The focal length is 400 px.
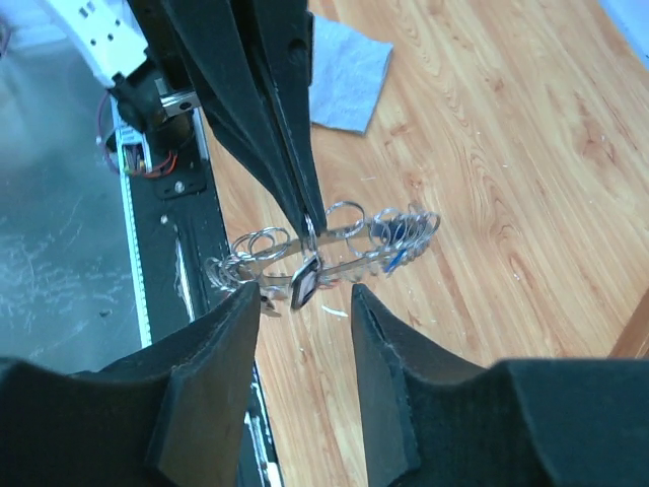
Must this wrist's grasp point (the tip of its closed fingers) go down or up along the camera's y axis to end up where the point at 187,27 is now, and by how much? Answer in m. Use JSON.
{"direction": "up", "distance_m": 0.091}

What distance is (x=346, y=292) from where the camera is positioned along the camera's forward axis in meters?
0.510

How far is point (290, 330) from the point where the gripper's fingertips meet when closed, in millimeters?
359

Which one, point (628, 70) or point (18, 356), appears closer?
point (18, 356)

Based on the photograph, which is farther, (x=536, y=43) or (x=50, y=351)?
(x=536, y=43)

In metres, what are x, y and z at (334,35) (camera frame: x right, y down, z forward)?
(0.020, -0.327, 0.623)

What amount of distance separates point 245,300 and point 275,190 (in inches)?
3.37

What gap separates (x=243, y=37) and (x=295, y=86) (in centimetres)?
2.6

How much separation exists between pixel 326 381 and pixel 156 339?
0.711 feet

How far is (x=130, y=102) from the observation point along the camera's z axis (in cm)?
44.7

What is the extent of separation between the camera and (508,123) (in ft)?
1.960

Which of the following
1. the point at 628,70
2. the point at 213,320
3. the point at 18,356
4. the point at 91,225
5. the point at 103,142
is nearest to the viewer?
the point at 213,320

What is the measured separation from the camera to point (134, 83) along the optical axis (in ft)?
1.450

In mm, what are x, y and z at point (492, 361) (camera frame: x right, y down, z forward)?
(209, 148, 479)

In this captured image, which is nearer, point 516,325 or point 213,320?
point 213,320

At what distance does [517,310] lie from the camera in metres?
0.500

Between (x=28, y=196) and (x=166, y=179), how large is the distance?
7.90 inches

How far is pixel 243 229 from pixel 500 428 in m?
0.522

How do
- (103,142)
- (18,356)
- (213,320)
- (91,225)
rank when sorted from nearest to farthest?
1. (213,320)
2. (18,356)
3. (91,225)
4. (103,142)

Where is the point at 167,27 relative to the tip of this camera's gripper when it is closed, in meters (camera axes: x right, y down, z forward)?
(-0.053, -0.103, 0.003)

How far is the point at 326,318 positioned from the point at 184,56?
387 millimetres

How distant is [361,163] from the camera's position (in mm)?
575

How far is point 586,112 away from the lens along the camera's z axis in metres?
0.603

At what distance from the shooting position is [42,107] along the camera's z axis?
614 mm

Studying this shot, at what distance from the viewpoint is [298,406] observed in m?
0.464

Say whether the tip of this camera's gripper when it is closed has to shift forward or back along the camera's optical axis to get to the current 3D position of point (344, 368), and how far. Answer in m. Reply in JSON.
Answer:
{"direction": "forward", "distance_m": 0.329}

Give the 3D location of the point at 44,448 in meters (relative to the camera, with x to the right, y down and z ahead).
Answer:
(-0.026, 0.020, 0.037)
